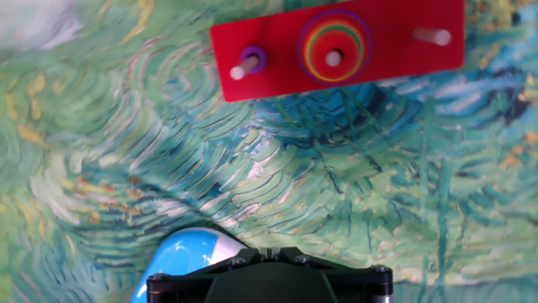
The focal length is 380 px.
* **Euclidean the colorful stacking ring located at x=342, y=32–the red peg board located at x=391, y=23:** 5.5 cm
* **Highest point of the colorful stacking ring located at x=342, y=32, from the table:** 6.1 cm
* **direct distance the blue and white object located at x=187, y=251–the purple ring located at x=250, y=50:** 19.3 cm
